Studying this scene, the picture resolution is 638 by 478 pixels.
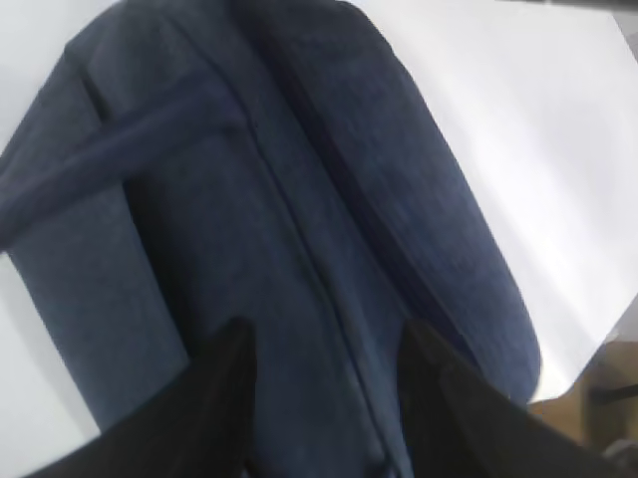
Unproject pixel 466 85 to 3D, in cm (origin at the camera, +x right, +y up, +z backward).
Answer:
(14.2, 13.4, -47.7)

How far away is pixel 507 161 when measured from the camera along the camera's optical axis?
48.8 centimetres

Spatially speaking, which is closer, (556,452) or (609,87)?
(556,452)

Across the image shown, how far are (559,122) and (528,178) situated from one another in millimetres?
89

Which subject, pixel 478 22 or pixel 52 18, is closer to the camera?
pixel 52 18

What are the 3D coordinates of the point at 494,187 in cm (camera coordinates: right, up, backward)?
(16.9, 3.4, -47.2)

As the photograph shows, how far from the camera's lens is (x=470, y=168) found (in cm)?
46.0

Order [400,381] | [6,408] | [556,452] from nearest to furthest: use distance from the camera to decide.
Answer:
1. [556,452]
2. [400,381]
3. [6,408]

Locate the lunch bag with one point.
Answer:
[299, 199]

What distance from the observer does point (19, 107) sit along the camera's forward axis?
0.29 m

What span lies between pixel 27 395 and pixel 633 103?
27.39 inches

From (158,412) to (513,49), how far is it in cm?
54.4

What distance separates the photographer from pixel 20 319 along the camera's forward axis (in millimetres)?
271

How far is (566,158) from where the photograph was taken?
530 millimetres

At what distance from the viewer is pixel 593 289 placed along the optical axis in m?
0.51

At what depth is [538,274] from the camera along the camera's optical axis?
0.48 metres

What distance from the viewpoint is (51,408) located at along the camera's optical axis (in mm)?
270

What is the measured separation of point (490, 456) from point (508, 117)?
0.49 meters
